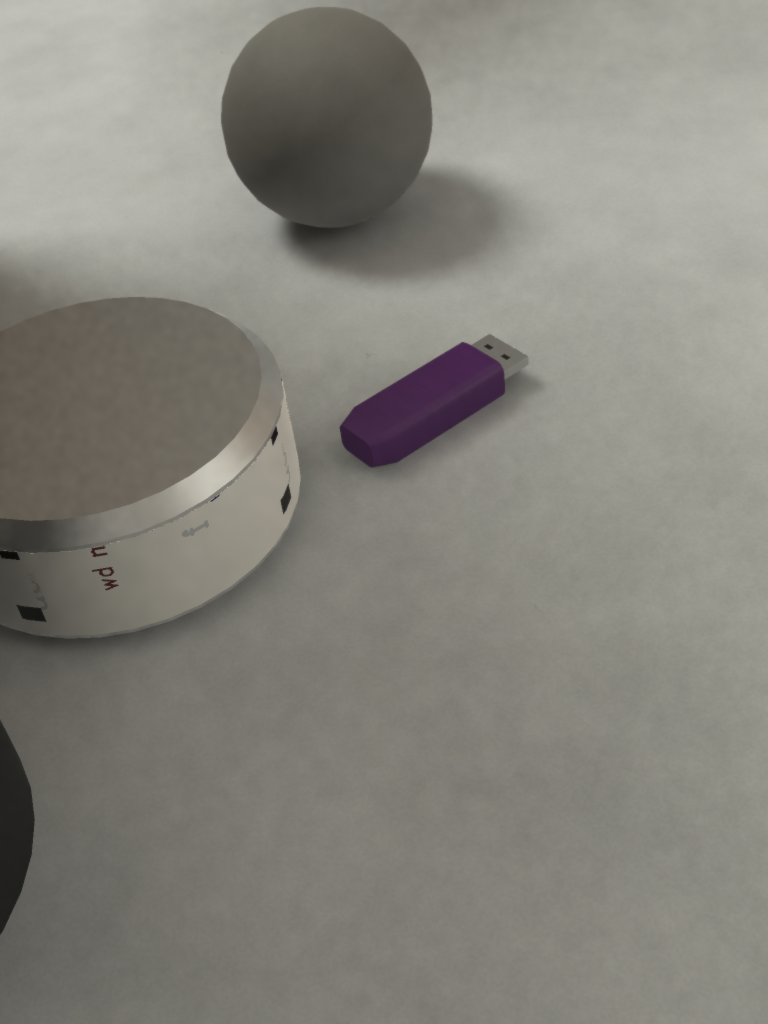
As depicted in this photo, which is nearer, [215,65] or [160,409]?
[160,409]

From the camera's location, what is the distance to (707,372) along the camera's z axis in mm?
324

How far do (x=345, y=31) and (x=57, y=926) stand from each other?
0.793 feet

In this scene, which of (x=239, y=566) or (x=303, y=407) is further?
(x=303, y=407)

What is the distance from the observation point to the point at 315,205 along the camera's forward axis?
14.36 inches

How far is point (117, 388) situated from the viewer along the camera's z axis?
0.286m

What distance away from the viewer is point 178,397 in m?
0.282

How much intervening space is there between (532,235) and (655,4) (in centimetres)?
16.1

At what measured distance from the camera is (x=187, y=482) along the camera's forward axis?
262 millimetres

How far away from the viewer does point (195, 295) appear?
1.225ft

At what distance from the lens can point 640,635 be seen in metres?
0.266

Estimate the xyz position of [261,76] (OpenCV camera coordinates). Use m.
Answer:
(-0.033, -0.118, 0.352)

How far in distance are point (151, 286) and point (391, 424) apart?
11.1 cm

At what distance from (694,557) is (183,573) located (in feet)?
0.357

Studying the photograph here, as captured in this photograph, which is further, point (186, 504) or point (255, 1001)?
point (186, 504)

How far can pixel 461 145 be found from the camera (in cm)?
42.1

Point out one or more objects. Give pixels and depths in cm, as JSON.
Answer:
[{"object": "ball", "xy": [326, 117], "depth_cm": 34.8}, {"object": "plug", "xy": [429, 401], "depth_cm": 31.1}]

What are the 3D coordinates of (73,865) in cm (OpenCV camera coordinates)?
(-5.7, 6.5, 24.0)
